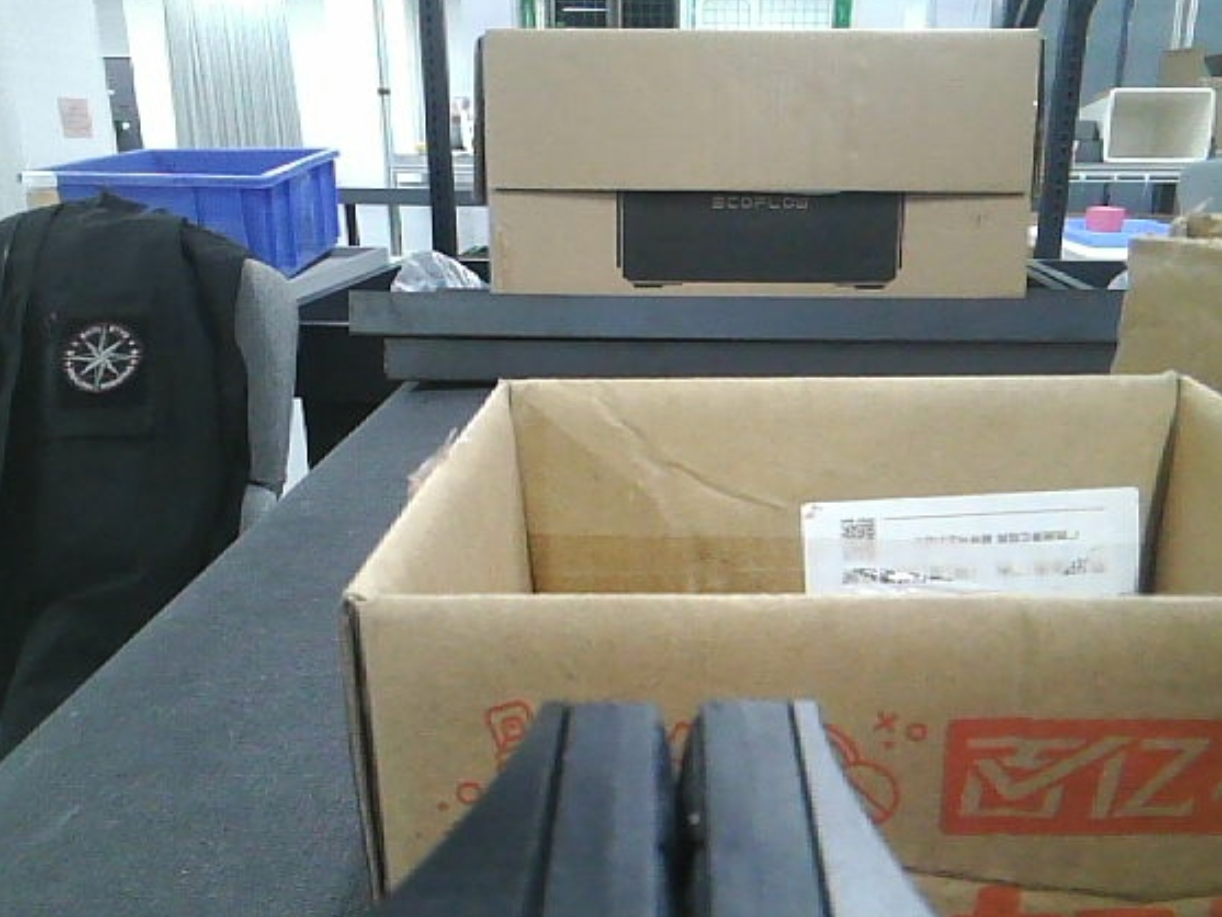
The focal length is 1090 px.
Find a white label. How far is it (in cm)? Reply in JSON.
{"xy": [972, 542], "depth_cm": 34.2}
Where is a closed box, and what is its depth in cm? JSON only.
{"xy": [753, 141], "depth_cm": 94.0}
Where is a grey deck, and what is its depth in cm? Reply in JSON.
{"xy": [178, 823], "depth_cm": 38.5}
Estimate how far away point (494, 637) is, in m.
0.211
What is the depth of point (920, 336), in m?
0.961
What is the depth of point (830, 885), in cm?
7.6
